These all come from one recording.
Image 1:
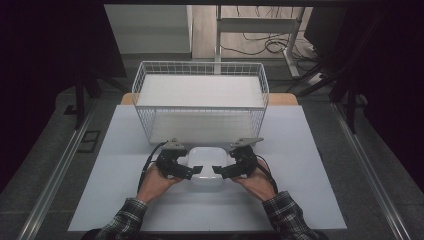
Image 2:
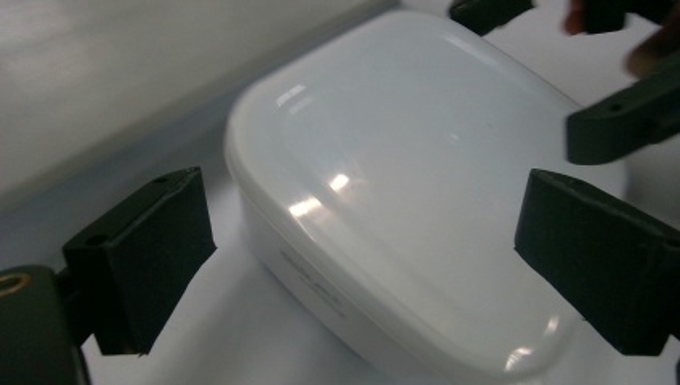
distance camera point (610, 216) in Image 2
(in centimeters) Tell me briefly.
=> That's 7.1 centimetres.
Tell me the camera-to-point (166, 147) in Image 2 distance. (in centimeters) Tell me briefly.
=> About 16.1 centimetres.
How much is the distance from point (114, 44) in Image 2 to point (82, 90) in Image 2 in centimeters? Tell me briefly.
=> Just about 3.6 centimetres.
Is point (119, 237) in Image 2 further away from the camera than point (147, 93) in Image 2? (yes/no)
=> no
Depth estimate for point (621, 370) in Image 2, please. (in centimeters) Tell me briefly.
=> About 15.9 centimetres from the camera.
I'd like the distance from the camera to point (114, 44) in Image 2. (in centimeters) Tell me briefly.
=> About 17.0 centimetres from the camera.
